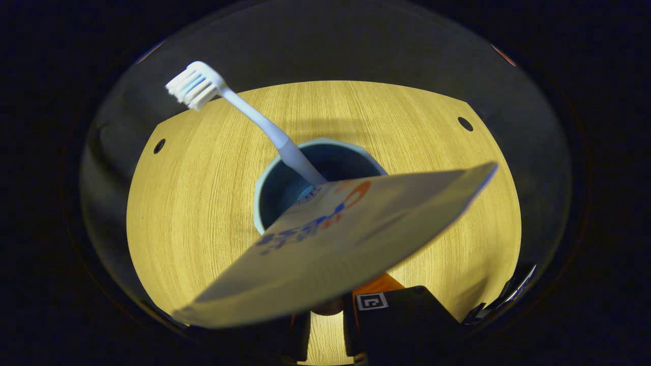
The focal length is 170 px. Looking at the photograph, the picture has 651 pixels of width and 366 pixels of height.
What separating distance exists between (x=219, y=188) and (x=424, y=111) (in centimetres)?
55.8

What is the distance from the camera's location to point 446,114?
351 mm

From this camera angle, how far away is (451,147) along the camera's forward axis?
31.2 centimetres

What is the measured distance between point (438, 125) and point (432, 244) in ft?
1.134

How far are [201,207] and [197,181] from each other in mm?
73

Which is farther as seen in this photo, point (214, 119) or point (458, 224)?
point (214, 119)

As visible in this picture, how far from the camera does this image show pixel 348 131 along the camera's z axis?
0.325 m

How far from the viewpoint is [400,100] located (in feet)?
1.171

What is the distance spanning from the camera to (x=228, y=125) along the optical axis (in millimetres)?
339

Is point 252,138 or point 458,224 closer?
point 458,224

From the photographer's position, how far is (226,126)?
1.107 feet

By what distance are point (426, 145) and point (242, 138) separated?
16.68 inches

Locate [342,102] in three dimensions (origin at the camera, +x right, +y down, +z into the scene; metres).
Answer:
(0.043, -0.235, 0.350)

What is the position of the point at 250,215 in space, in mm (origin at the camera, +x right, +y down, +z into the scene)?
(-131, 58, 264)

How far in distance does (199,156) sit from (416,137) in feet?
1.718

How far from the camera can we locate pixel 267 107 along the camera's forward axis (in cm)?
33.9

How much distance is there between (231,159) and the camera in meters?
0.307

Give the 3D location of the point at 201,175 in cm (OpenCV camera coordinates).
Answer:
(-28.3, -3.0, 29.5)

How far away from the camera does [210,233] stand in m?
0.250

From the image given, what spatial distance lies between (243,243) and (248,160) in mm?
185

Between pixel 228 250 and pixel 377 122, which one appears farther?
pixel 377 122
